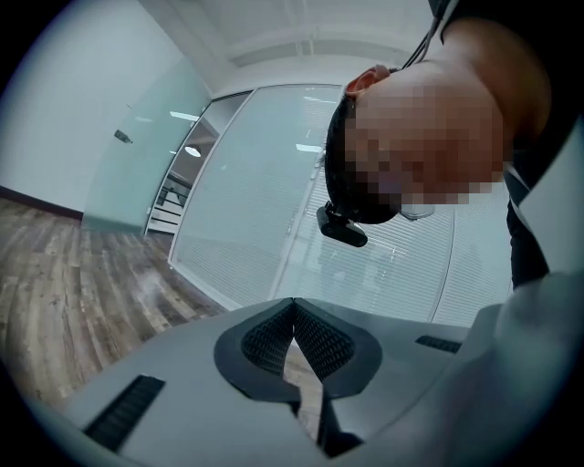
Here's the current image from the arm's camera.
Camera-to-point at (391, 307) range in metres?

0.663 meters.

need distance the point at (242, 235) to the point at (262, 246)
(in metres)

0.177 meters.

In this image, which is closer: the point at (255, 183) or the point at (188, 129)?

The point at (255, 183).

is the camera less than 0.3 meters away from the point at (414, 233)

No.

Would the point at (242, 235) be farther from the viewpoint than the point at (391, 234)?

Yes.

